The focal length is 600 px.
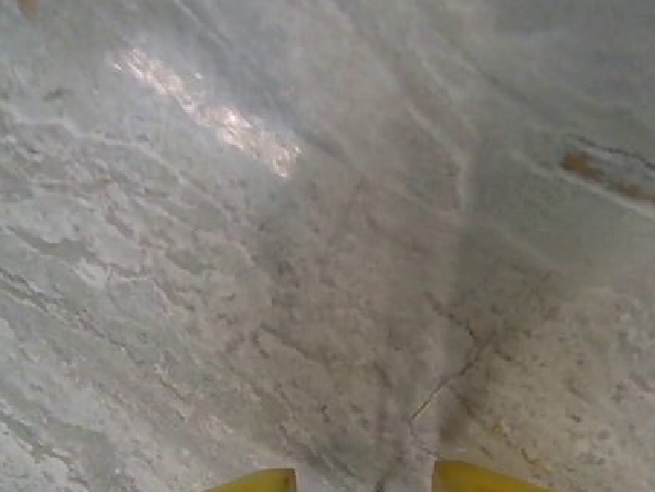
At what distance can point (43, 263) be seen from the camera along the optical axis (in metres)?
0.09

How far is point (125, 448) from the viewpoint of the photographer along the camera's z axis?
0.359ft

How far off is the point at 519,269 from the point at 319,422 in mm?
42

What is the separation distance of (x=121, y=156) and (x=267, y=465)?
0.06 meters

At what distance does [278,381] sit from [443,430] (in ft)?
0.09

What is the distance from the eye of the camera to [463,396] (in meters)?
0.09

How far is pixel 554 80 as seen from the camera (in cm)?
6.3

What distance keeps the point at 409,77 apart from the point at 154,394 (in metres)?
0.07

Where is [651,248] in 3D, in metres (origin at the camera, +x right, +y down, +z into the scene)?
(0.038, 0.000, 0.068)

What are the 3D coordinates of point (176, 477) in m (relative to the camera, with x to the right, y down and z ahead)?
(-0.028, 0.043, 0.110)

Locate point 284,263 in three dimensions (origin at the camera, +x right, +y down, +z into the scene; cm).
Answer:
(-0.6, 0.2, 8.2)

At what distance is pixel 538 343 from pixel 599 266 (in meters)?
0.01

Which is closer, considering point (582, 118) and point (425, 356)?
point (582, 118)

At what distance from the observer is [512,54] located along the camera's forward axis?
6.2 centimetres

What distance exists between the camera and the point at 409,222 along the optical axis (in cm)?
7.5

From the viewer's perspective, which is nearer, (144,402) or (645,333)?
(645,333)

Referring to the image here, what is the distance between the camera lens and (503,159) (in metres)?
0.07

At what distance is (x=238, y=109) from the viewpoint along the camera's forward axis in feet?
0.24

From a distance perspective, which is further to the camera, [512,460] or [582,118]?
[512,460]

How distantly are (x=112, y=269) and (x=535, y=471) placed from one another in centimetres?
7.1

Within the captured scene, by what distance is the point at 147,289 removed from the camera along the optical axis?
9.0 centimetres
